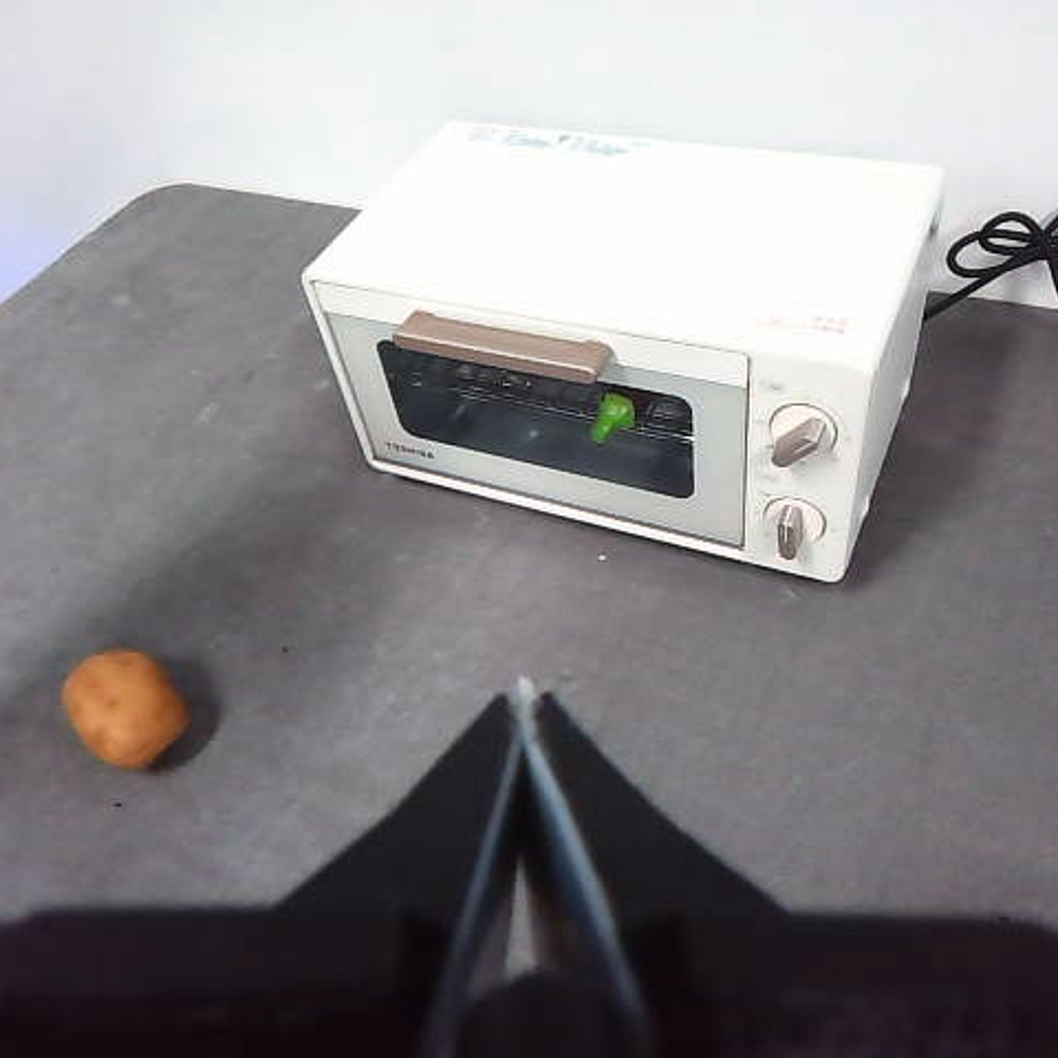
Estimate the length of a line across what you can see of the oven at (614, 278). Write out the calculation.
Real size ~ 26.4 cm
Opposite edges: (577, 518), (637, 139)
Size in the image = sqrt((637 - 577)**2 + (518 - 139)**2) = 384 px
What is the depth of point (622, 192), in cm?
65.1
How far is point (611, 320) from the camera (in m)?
0.560
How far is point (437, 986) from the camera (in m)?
0.072
